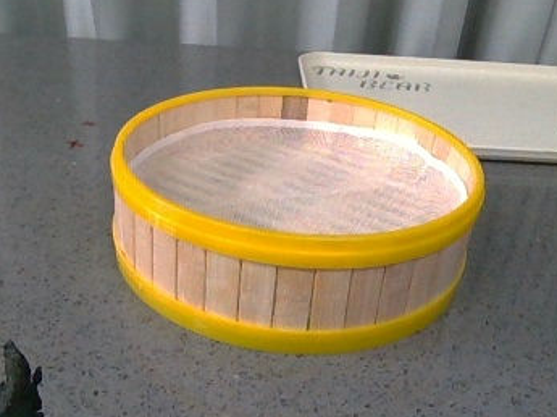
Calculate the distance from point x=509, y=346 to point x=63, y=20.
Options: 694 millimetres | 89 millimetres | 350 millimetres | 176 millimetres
694 millimetres
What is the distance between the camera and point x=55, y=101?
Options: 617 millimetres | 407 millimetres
617 millimetres
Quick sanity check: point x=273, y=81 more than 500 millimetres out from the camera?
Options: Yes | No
Yes
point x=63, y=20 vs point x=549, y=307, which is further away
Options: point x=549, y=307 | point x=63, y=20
point x=63, y=20
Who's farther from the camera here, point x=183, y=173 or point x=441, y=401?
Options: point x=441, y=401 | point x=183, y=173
point x=183, y=173
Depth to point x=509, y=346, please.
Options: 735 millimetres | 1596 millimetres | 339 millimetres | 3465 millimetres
339 millimetres
